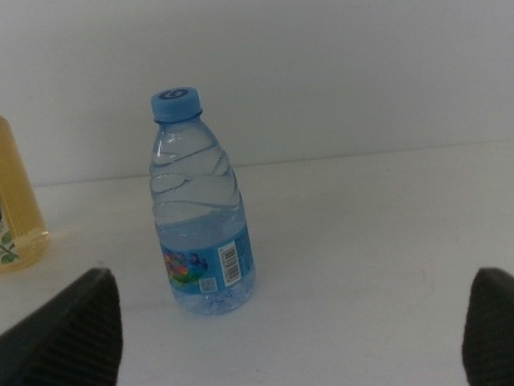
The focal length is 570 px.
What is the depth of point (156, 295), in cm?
44.7
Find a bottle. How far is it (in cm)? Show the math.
Pixel: (200, 217)
Opposite edges: (176, 88), (216, 313)
Apparent size = sqrt((216 - 176)**2 + (313 - 88)**2) = 229 px
Actual size ~ 16.5 cm
Distance from the camera = focal length * actual size / apparent size = 570 * 16.5 / 229 = 41.1 cm
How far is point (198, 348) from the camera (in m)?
0.387
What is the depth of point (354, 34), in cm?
58.9
